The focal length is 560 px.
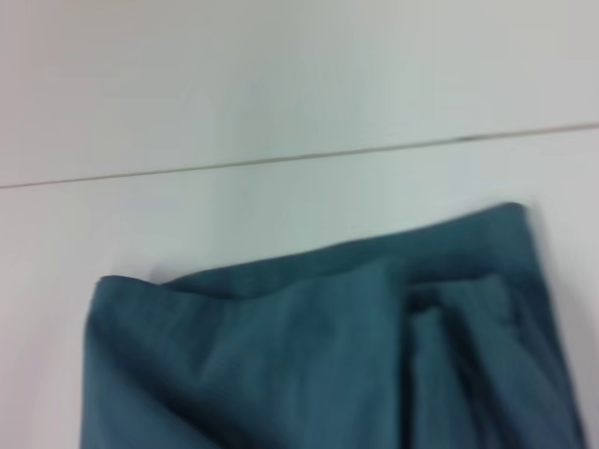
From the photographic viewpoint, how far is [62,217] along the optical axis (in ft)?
1.553

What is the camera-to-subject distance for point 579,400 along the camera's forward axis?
26.1 centimetres

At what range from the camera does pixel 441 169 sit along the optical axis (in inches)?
13.41

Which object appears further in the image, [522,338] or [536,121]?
[536,121]

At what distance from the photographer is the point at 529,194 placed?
1.021 ft

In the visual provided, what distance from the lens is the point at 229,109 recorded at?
44.1 cm

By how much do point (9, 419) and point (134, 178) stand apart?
0.196 meters

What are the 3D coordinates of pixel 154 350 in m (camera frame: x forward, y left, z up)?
(0.341, 0.090, -0.074)

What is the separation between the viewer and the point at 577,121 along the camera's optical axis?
317 mm

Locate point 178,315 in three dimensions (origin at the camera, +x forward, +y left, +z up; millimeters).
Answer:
(351, 79, -55)

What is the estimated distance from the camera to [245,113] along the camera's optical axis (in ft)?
1.419

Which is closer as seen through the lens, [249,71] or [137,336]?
[137,336]

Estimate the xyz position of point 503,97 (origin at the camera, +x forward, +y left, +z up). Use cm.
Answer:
(34.3, -11.9, 7.7)

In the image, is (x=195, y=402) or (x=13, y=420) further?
(x=13, y=420)

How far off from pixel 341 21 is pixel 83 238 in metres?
0.261

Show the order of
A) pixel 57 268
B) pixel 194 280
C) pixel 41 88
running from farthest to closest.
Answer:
1. pixel 41 88
2. pixel 57 268
3. pixel 194 280

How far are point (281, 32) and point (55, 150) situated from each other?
0.764 ft

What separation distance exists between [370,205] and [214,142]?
14.6 cm

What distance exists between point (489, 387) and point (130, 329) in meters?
0.213

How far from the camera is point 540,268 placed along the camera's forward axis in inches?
11.47

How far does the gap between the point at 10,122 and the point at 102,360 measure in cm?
34.2

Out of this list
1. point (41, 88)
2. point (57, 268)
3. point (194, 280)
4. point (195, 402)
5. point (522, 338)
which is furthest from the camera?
point (41, 88)

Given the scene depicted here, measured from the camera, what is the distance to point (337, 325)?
12.03 inches
